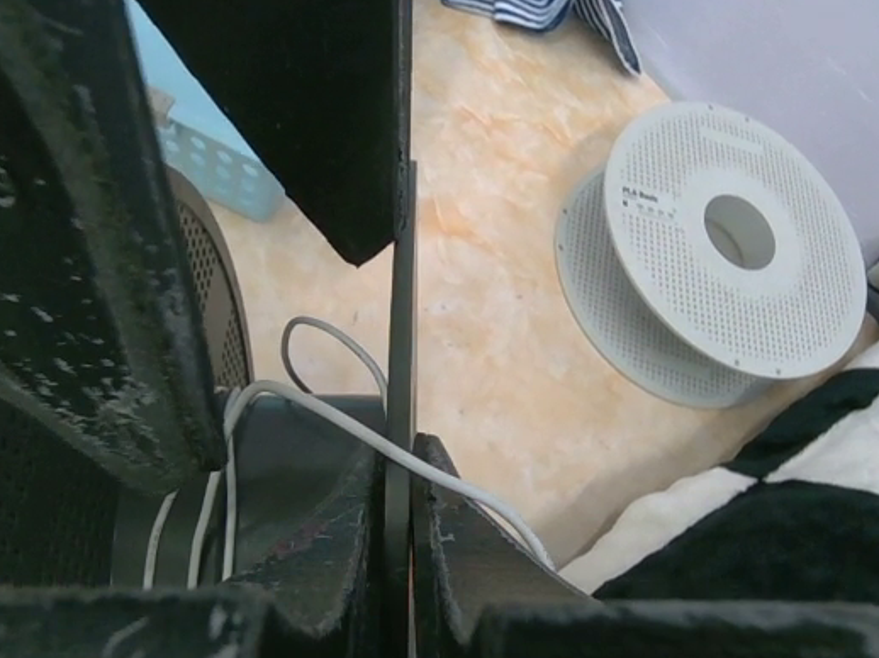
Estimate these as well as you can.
To pick up the white spool, how wide is it across? around 19 centimetres
